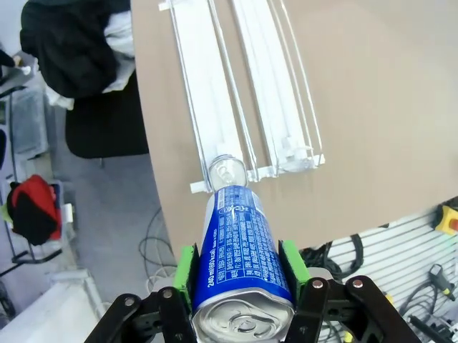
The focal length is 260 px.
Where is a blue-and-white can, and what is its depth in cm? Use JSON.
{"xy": [242, 304], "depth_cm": 10.1}
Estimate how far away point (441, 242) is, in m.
0.654
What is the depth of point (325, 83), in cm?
44.8
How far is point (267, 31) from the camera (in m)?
0.428
